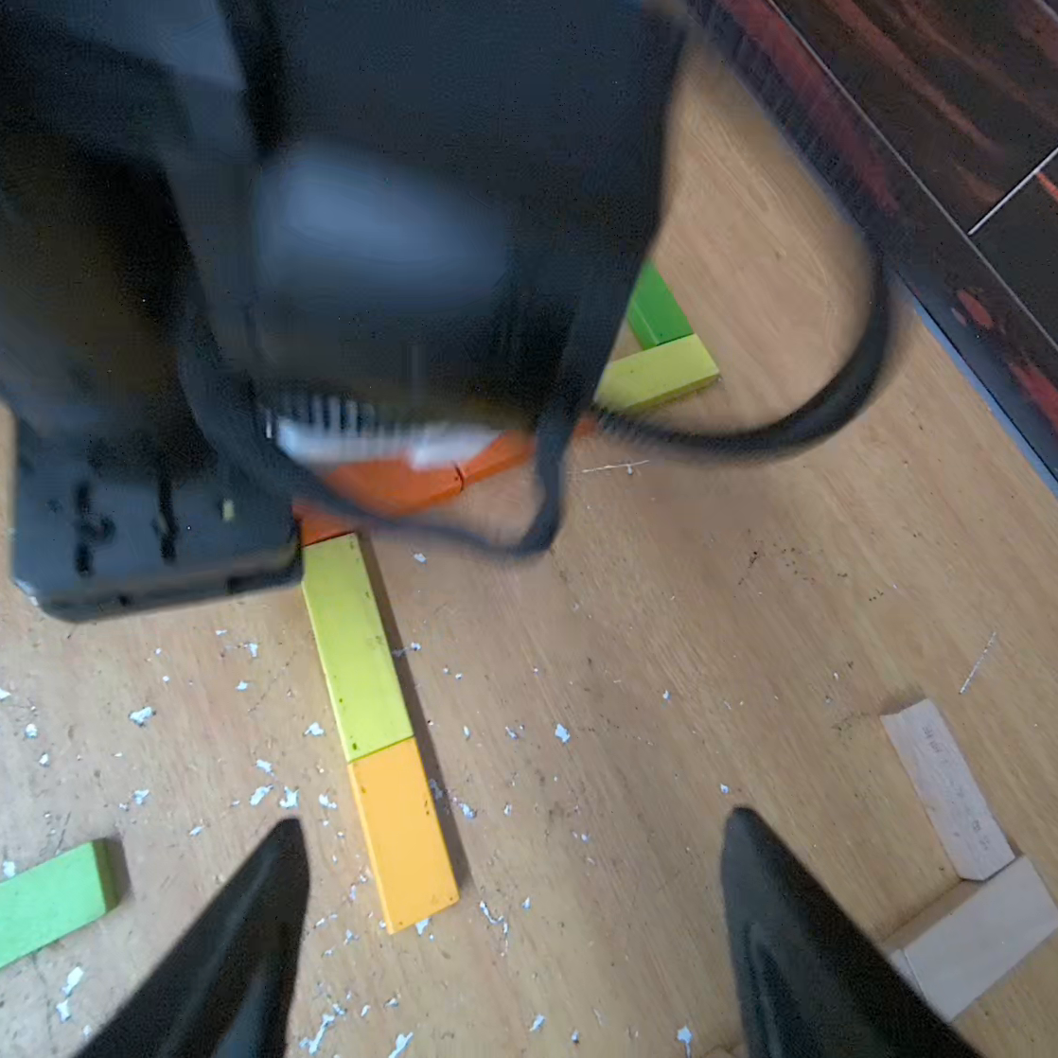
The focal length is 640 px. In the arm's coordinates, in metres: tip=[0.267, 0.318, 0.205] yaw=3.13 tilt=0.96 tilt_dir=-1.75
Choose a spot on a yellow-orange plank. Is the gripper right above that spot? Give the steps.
Yellow-orange plank: pixel (403, 846)
Going straight down, the gripper lands at: (393, 841)
Offset right in the image ≈ 0.005 m
Offset up in the image ≈ -0.001 m
Image right, in the arm's axes = (cos(yaw), sin(yaw)) = (cos(3.13), sin(3.13)) = (-1.000, 0.012)
Image up, in the arm's axes = (-sin(yaw), cos(yaw)) = (-0.012, -1.000)
Move = offset right × image right + offset up × image up = 0.005 × (-1.000, 0.012) + (-0.001) × (-0.012, -1.000) = (-0.005, 0.001) m
Goal = tip + move = (0.267, 0.318) + (-0.005, 0.001) = (0.262, 0.319) m
Distance to move = √((-0.005)² + 0.001²) = 0.005 m
Lined up (within 0.02 m)? 0.005 < 0.02, so yes
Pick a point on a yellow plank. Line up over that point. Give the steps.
Yellow plank: pixel (359, 649)
Going straight down, the gripper lands at: (393, 841)
Offset right in the image ≈ -0.021 m
Offset up in the image ≈ 0.070 m
Image right, in the arm's axes = (cos(yaw), sin(yaw)) = (cos(3.13), sin(3.13)) = (-1.000, 0.012)
Image up, in the arm's axes = (-sin(yaw), cos(yaw)) = (-0.012, -1.000)
Move = offset right × image right + offset up × image up = -0.021 × (-1.000, 0.012) + 0.070 × (-0.012, -1.000) = (0.020, -0.070) m
Goal = tip + move = (0.267, 0.318) + (0.020, -0.070) = (0.287, 0.248) m
Distance to move = √(0.020² + (-0.070)²) = 0.073 m
Lined up before moving (within 0.02 m)? 0.073 ≥ 0.02, so no
